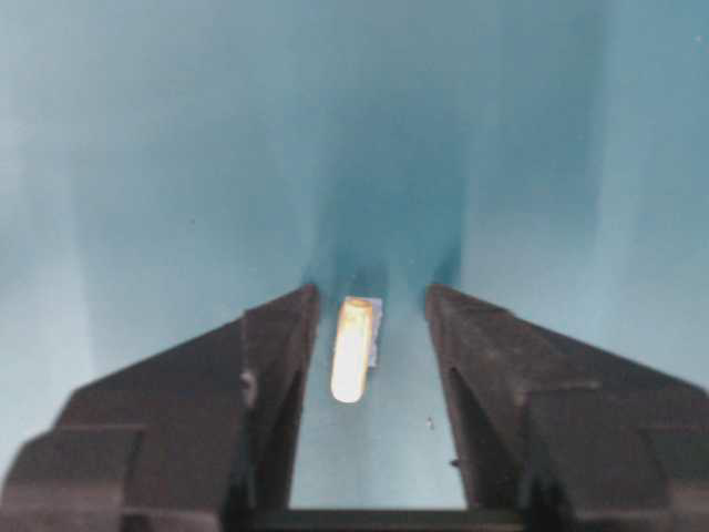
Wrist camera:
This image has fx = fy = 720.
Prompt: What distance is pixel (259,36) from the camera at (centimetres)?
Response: ~15.2 centimetres.

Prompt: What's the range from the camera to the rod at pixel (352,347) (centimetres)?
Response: ~16.6 centimetres.

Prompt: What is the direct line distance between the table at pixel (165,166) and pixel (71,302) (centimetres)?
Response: ~3.9 centimetres.

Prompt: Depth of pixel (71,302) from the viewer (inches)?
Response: ~6.6 inches.

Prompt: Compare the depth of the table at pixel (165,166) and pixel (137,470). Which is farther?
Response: The table at pixel (165,166).

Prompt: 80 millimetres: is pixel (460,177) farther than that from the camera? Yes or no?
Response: Yes.

